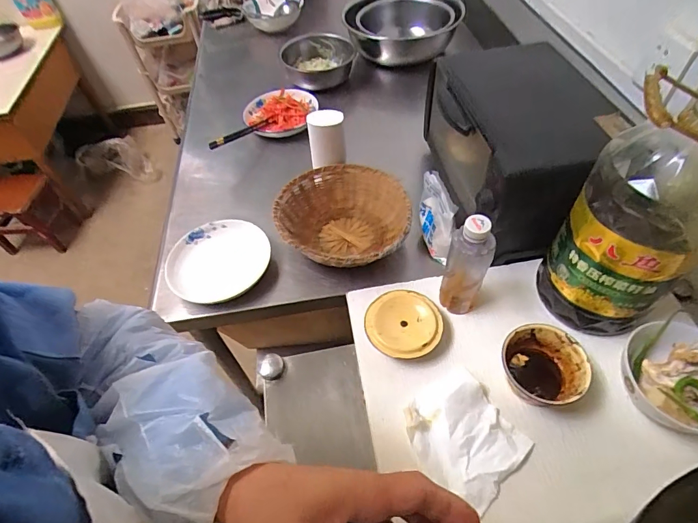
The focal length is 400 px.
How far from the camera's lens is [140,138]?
1946 mm

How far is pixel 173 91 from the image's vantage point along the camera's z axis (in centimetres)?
189.2

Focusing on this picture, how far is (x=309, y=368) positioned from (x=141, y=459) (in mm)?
381

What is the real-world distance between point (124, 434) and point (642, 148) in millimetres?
524

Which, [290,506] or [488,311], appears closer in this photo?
[290,506]

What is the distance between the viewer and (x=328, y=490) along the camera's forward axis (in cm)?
22.2

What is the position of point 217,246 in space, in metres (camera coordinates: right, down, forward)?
(-0.245, -0.028, 0.748)

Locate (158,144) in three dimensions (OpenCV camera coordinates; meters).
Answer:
(-0.937, -0.578, 1.980)

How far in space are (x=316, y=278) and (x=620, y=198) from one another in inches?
18.00

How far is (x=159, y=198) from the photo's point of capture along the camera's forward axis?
197.8cm

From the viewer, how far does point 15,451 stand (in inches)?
6.87

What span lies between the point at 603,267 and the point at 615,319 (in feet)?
0.34

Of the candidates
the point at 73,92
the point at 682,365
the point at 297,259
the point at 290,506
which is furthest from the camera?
the point at 73,92

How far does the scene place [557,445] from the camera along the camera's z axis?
1.732 ft

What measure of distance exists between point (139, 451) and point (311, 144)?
28.45 inches

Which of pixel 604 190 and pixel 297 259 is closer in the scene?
pixel 604 190

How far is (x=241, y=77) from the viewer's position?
1191 millimetres

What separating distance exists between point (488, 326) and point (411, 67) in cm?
77.8

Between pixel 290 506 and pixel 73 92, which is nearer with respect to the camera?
pixel 290 506

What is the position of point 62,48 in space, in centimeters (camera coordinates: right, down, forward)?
(-143.5, -106.7, 201.5)

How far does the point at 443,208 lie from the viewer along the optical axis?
2.079 ft

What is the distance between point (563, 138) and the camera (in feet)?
2.50

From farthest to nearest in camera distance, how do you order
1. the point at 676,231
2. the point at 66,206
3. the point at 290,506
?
the point at 66,206, the point at 676,231, the point at 290,506
